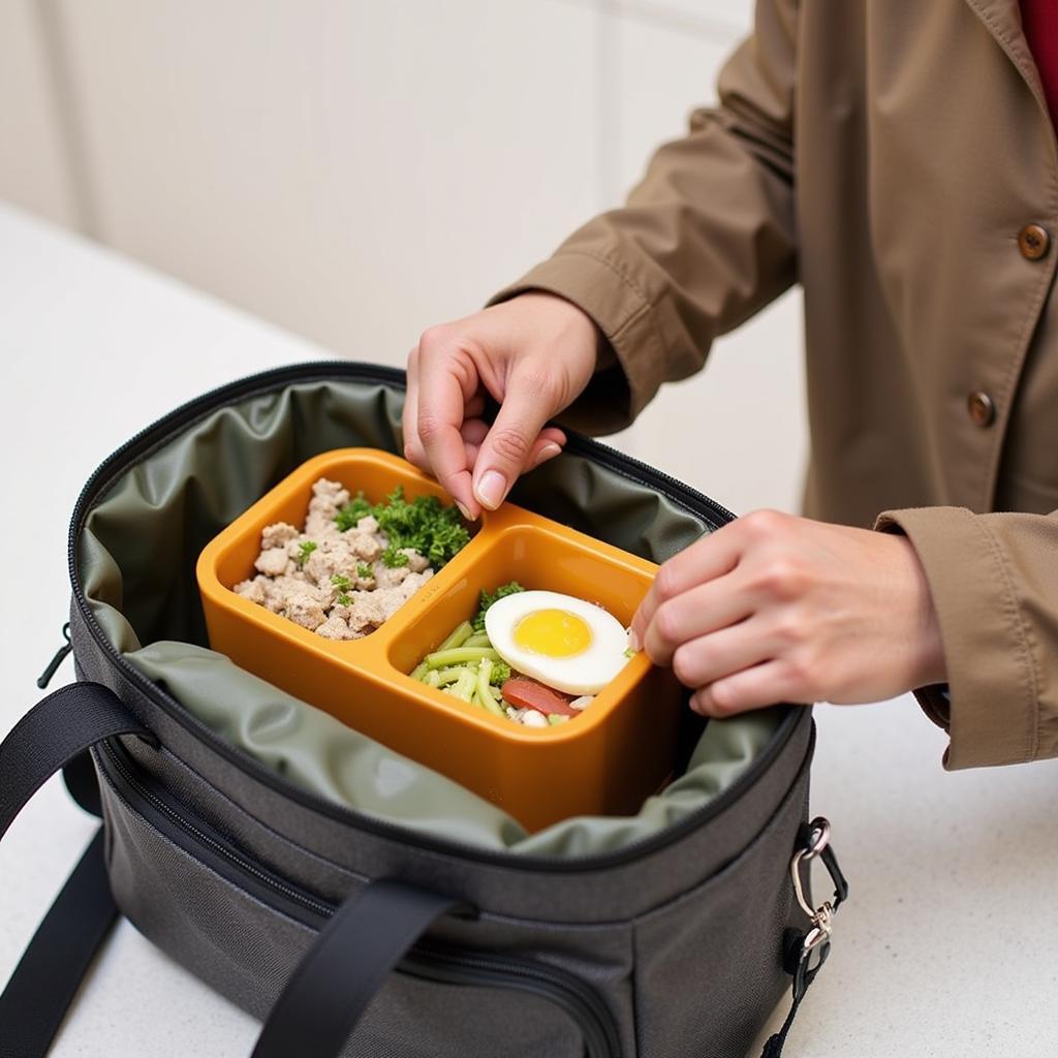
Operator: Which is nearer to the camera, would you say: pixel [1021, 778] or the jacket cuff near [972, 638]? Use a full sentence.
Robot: Of the jacket cuff near [972, 638] and pixel [1021, 778], the one nearer the lens is the jacket cuff near [972, 638].
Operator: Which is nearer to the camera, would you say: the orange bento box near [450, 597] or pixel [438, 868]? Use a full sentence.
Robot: Of pixel [438, 868] and the orange bento box near [450, 597], the one nearer the lens is pixel [438, 868].
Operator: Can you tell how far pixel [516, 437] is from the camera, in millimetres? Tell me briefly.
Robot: The z-distance from the camera to pixel [516, 437] is 875 millimetres.
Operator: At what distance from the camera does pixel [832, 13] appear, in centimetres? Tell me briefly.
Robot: The range from the camera to pixel [832, 13] is 98.2 centimetres.
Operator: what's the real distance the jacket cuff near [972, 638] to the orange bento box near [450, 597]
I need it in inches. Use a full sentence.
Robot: distance from the jacket cuff near [972, 638] to the orange bento box near [450, 597] is roughly 9.1 inches
